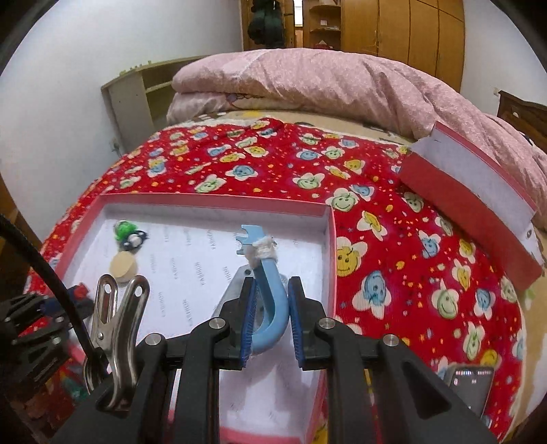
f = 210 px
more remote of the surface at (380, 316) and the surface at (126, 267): The surface at (126, 267)
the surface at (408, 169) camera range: 0.23 meters
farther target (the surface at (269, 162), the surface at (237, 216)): The surface at (269, 162)
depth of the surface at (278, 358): 0.13 meters
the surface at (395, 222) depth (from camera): 0.20 meters
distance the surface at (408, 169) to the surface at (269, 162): 0.20 meters
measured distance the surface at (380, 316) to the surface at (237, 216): 0.15 meters
